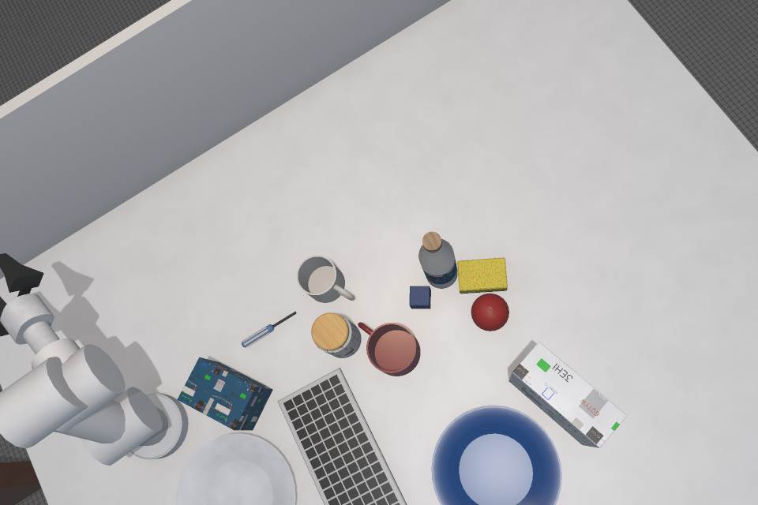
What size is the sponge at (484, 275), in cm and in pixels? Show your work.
True span ≈ 8.6 cm
Opposite edges: (458, 277), (506, 274)
Span in pixels = √((506 - 458)² + (277 - 274)²) = 48 px
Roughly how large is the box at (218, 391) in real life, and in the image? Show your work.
True span ≈ 14.5 cm
Opposite edges: (189, 376), (260, 413)
Span in pixels = √((260 - 189)² + (413 - 376)²) = 80 px
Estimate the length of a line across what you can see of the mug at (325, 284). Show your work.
True span ≈ 9.4 cm
Opposite edges: (302, 261), (338, 297)
Span in pixels = √((338 - 302)² + (297 - 261)²) = 51 px
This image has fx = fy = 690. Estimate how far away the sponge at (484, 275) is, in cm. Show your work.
Depth = focal length × true span / span in pixels = 690 × 8.6 / 48 = 123.6 cm
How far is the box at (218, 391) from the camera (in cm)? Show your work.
Depth = focal length × true span / span in pixels = 690 × 14.5 / 80 = 125.1 cm
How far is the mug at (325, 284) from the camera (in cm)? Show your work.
Depth = focal length × true span / span in pixels = 690 × 9.4 / 51 = 127.2 cm
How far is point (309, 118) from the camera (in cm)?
141.7
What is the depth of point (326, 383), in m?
1.260
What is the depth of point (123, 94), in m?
1.158
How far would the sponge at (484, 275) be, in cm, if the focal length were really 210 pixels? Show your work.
Depth = focal length × true span / span in pixels = 210 × 8.6 / 48 = 37.6 cm
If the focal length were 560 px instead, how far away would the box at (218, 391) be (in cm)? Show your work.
Depth = focal length × true span / span in pixels = 560 × 14.5 / 80 = 101.5 cm
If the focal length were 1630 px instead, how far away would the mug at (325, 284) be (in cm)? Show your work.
Depth = focal length × true span / span in pixels = 1630 × 9.4 / 51 = 300.4 cm
